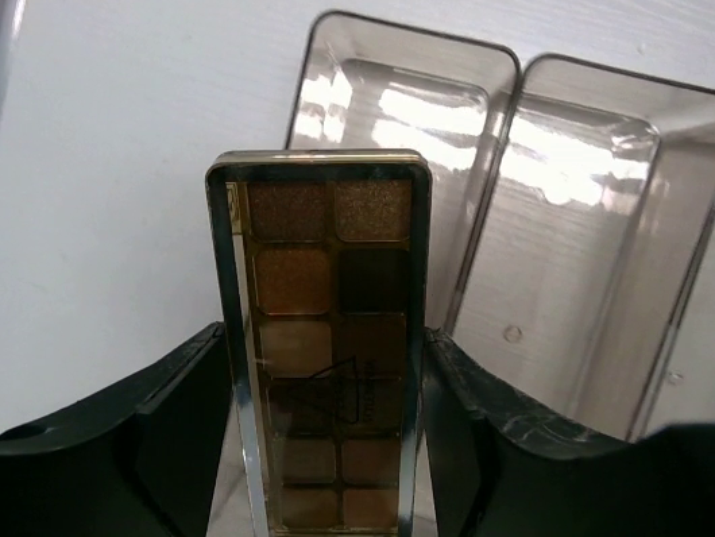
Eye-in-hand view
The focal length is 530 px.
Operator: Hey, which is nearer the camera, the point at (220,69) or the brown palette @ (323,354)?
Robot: It's the brown palette @ (323,354).
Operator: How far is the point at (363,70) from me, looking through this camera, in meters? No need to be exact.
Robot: About 0.25 meters.
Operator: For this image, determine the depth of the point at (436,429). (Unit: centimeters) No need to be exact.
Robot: About 12 centimeters.
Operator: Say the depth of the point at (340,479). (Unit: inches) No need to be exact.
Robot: The camera is 6 inches from the point at (340,479).
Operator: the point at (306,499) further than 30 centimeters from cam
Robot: no
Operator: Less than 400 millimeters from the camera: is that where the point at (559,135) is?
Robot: yes
